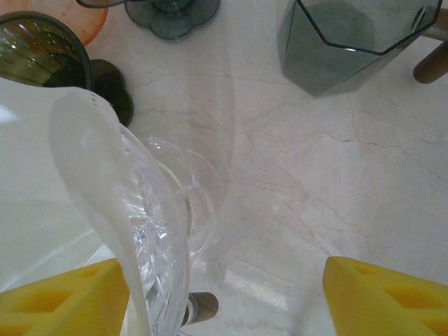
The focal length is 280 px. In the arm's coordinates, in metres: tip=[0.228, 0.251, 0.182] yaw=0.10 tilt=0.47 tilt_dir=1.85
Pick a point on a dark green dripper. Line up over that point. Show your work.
Dark green dripper: at (42, 49)
Spot straight below the gripper: (240, 206)
Offset right in the image ≈ -0.158 m
Offset up in the image ≈ 0.135 m
Image right, in the arm's axes = (cos(yaw), sin(yaw)) = (cos(0.10), sin(0.10)) = (0.995, 0.100)
Image up, in the arm's axes = (-sin(yaw), cos(yaw)) = (-0.100, 0.995)
Move = offset right × image right + offset up × image up = -0.158 × (0.995, 0.100) + 0.135 × (-0.100, 0.995) = (-0.171, 0.119) m
New position = tip + move = (0.228, 0.251) + (-0.171, 0.119) = (0.057, 0.370) m
Length of the move = √((-0.171)² + 0.119²) = 0.208 m
Already lined up (within 0.02 m)? 0.208 ≥ 0.02, so no
